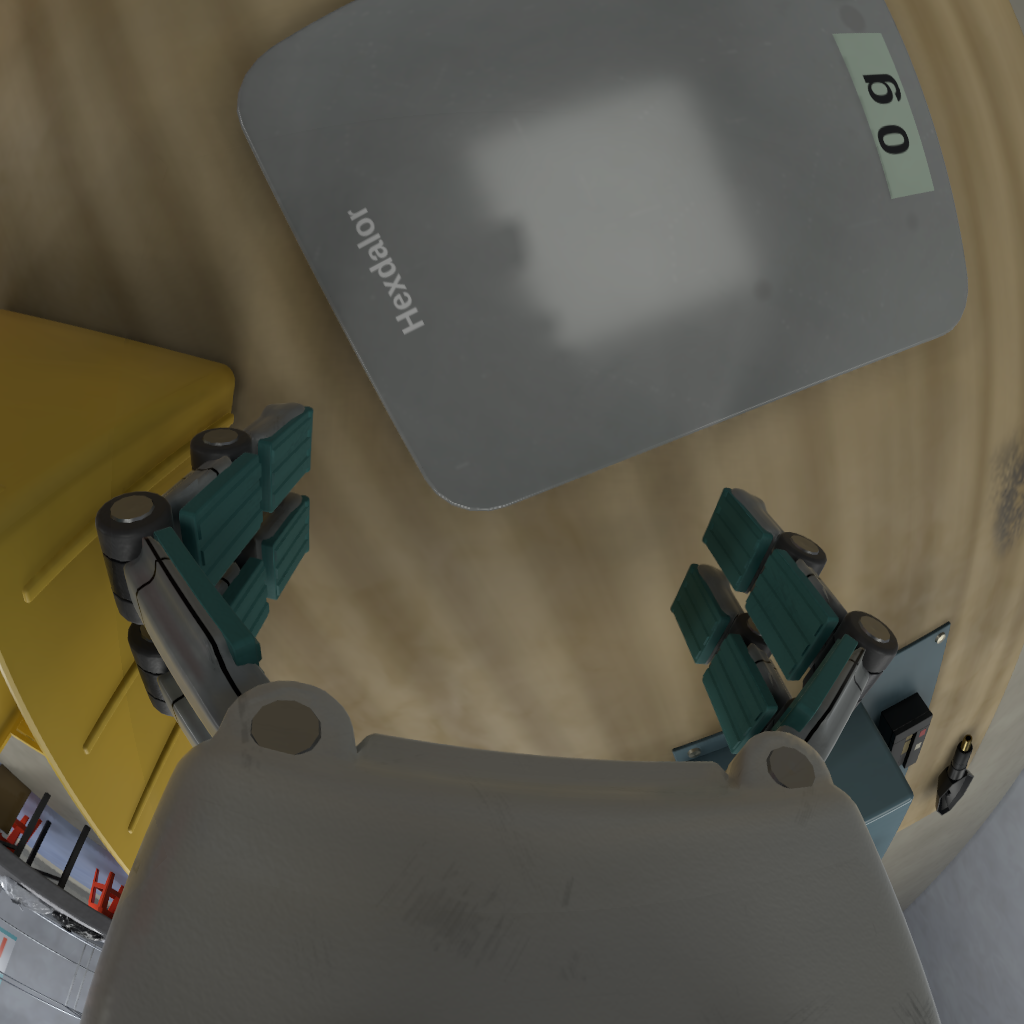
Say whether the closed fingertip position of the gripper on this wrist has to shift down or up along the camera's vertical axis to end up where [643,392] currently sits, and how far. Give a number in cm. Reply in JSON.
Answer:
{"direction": "up", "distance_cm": 3.8}

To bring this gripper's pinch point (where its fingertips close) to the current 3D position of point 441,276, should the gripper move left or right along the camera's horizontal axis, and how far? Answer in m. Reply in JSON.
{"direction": "left", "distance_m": 0.019}

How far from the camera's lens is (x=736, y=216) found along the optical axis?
0.401 ft

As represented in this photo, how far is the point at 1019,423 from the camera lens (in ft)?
0.552

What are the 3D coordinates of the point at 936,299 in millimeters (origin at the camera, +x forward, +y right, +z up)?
(129, 154, 77)

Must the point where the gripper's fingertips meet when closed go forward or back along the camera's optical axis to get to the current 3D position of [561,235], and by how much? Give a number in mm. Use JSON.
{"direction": "back", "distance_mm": 22}

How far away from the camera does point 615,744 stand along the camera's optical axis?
260mm

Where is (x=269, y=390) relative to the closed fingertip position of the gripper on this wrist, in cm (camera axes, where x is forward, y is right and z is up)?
(1.5, -8.6, 4.5)

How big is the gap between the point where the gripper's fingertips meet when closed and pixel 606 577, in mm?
72

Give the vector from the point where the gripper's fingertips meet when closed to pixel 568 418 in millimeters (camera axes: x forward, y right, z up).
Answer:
(4, 17, 30)

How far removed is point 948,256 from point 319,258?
0.706ft

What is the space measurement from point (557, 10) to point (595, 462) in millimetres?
142

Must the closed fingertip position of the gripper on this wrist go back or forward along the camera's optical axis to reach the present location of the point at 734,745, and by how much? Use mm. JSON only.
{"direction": "back", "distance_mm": 37}

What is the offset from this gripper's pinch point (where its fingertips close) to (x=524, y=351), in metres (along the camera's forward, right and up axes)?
(-0.006, 0.004, 0.048)

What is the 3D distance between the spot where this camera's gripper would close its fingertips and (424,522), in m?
0.053

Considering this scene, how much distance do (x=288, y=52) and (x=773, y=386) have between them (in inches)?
7.23

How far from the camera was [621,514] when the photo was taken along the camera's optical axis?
19.0 centimetres

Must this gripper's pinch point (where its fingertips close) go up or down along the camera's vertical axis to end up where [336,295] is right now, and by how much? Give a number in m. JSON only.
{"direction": "up", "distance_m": 0.065}

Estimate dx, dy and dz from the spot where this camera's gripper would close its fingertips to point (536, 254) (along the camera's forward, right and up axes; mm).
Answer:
(-19, 7, 73)

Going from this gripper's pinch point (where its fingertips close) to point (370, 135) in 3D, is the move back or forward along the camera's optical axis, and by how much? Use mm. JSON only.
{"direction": "back", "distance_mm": 38}
